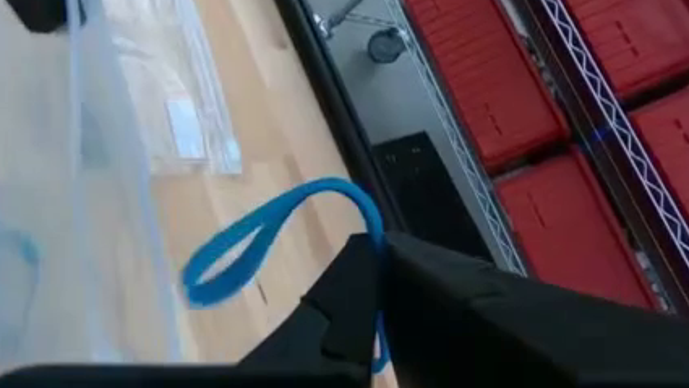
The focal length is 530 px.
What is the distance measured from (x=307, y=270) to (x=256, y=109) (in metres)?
0.131

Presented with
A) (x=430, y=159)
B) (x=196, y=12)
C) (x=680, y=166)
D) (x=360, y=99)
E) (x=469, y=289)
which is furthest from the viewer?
(x=360, y=99)

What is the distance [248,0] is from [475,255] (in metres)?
0.517

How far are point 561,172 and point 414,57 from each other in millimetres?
454

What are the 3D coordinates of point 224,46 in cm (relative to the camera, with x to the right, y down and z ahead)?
(-9.6, -11.8, 41.1)

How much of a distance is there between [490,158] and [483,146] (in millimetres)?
31

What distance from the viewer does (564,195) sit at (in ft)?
3.995

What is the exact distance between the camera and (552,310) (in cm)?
6.2

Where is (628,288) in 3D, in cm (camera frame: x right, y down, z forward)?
(60.7, 20.0, 116.2)

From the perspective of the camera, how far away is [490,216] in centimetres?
128.2

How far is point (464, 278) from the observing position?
0.076 meters

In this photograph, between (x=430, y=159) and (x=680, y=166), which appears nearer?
(x=430, y=159)

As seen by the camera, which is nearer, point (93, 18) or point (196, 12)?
point (93, 18)

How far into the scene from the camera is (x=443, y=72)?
1314 mm

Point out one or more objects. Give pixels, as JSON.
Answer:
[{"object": "blue rubber band", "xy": [271, 234]}]

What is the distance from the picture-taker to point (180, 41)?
38.1cm

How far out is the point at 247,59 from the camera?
422 mm

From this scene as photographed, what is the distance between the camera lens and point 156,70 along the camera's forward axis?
35.6 cm
